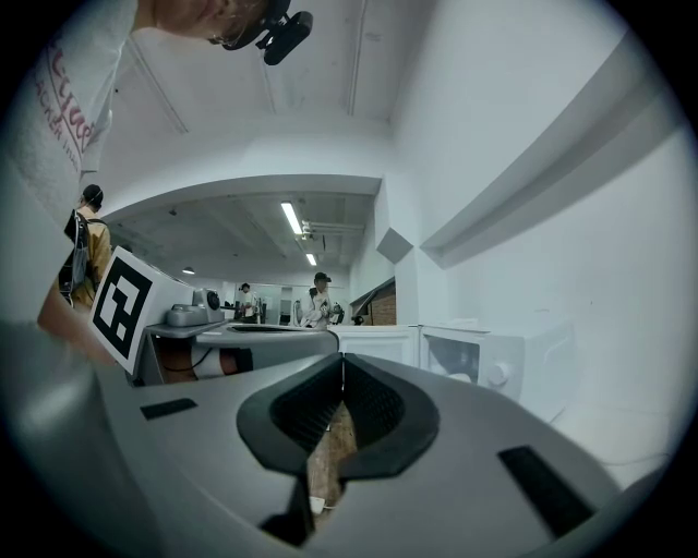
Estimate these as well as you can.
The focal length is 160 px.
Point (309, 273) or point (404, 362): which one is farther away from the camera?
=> point (309, 273)
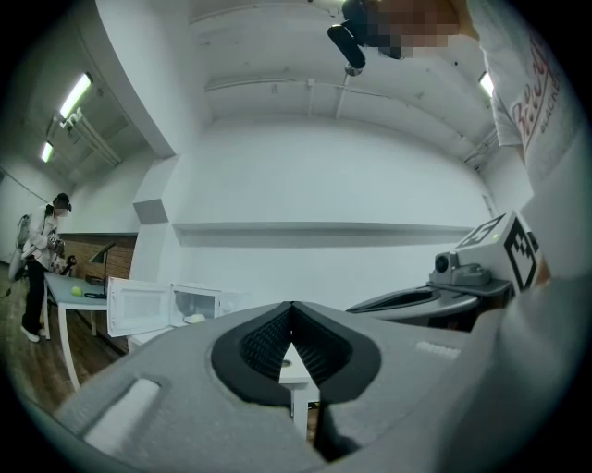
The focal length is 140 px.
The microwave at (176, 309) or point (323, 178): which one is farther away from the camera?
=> point (323, 178)
